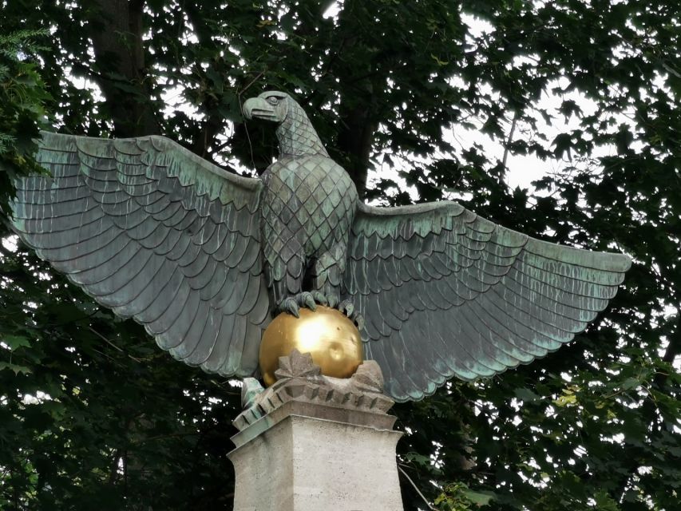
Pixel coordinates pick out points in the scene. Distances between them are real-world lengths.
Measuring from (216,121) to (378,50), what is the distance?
1769 millimetres

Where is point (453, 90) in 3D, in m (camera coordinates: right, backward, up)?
(0.88, -16.84, 1.27)

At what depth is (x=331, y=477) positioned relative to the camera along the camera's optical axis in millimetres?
9039

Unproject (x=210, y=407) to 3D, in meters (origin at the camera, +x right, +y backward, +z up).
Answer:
(-0.97, -16.27, -1.14)

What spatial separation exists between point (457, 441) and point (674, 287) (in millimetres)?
2361

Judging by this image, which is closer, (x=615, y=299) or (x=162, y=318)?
(x=162, y=318)

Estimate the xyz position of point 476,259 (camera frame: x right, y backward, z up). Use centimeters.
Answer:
(70, -1127, -2)

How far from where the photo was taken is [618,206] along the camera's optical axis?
17984 millimetres

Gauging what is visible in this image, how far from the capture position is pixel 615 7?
55.8 ft

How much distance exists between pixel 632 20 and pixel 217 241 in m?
7.49

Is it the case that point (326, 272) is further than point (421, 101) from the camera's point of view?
No

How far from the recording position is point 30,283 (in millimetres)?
14633

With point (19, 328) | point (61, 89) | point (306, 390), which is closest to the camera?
point (306, 390)

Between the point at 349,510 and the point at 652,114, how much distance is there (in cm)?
949

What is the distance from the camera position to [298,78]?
15141 mm

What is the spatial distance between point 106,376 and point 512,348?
4431 millimetres

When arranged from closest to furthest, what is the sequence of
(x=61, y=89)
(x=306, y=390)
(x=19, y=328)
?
(x=306, y=390) < (x=19, y=328) < (x=61, y=89)

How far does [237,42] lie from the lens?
15.0m

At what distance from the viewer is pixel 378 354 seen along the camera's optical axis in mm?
11039

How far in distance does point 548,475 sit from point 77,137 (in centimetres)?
574

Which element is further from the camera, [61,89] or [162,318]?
[61,89]

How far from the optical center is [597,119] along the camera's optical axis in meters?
18.5

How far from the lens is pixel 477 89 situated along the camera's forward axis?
1820 centimetres
